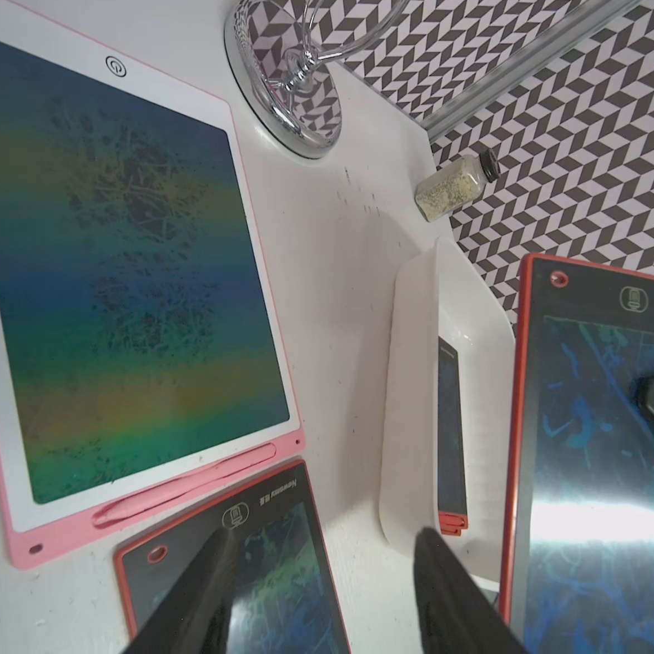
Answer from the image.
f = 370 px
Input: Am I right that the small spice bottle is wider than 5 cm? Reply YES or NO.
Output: YES
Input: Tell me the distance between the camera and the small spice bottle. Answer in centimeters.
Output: 57.2 cm
